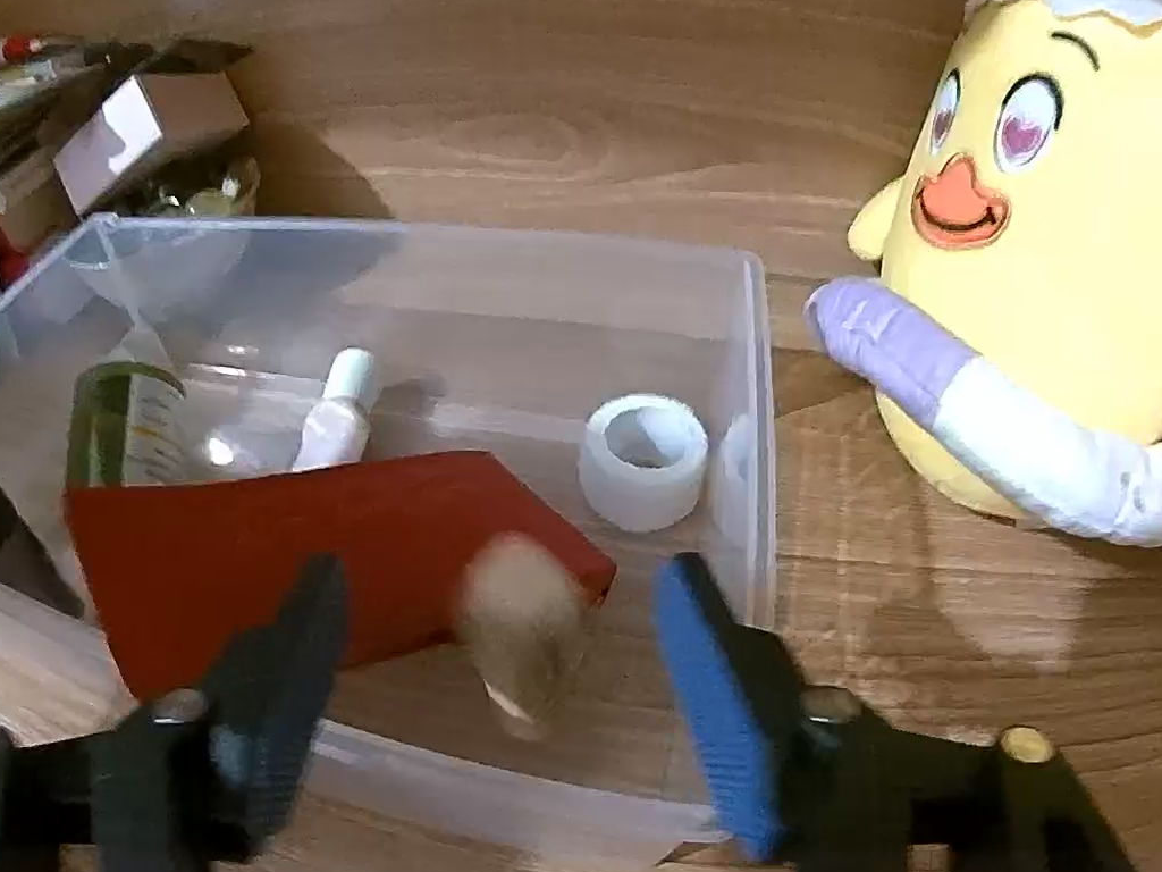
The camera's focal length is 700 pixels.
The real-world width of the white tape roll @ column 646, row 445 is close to 4 cm.
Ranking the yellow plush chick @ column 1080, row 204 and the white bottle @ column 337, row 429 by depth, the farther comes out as the white bottle.
